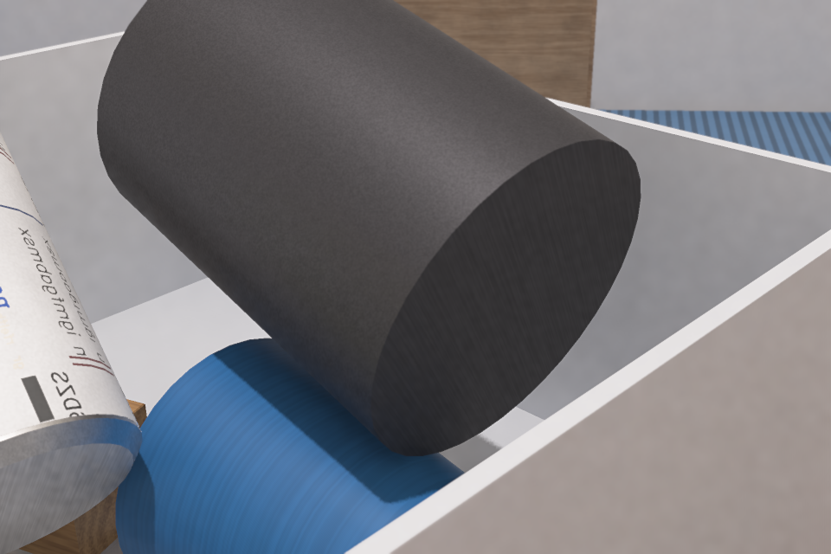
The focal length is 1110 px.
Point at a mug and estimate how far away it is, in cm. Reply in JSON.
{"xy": [371, 200], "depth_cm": 22.7}
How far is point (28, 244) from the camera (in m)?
0.26
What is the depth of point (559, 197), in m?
0.24
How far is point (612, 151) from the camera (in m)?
0.24
